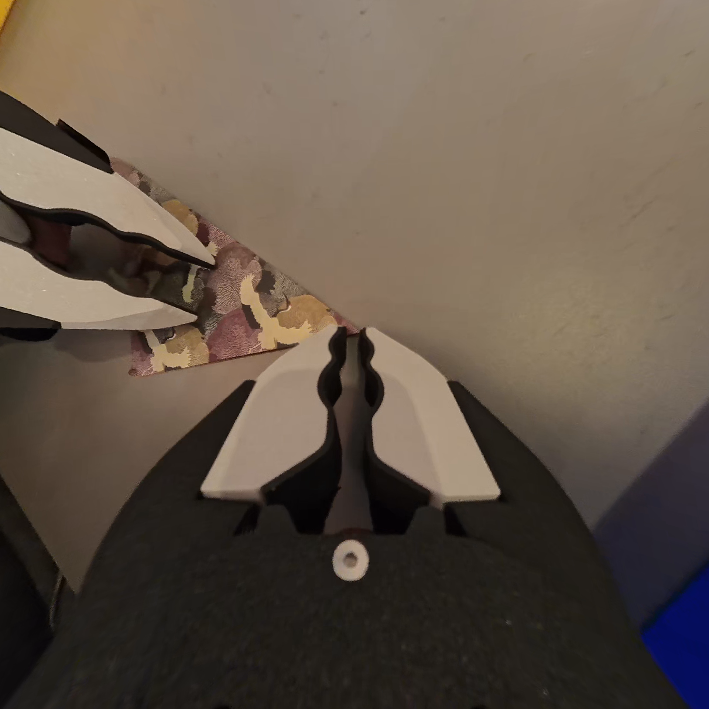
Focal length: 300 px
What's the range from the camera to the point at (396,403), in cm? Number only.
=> 8.6
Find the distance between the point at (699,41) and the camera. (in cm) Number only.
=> 11.5
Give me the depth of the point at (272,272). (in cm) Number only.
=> 16.5
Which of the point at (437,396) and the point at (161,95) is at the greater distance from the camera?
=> point at (161,95)
